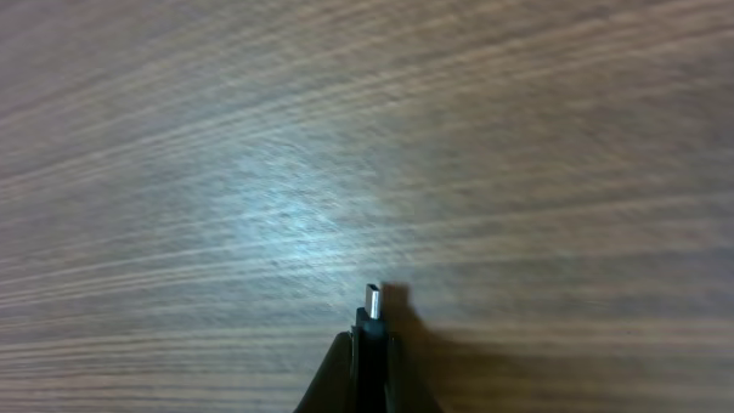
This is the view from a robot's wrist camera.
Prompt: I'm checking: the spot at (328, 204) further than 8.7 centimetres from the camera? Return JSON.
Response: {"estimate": true}

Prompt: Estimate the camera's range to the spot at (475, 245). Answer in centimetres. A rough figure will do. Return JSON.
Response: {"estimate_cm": 10}

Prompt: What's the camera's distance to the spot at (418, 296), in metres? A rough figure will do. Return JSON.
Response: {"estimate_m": 0.10}

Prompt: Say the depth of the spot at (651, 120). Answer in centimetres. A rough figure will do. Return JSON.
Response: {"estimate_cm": 8}

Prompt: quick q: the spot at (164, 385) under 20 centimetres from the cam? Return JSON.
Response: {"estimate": true}

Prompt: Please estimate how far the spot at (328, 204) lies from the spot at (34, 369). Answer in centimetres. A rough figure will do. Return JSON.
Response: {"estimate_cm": 14}

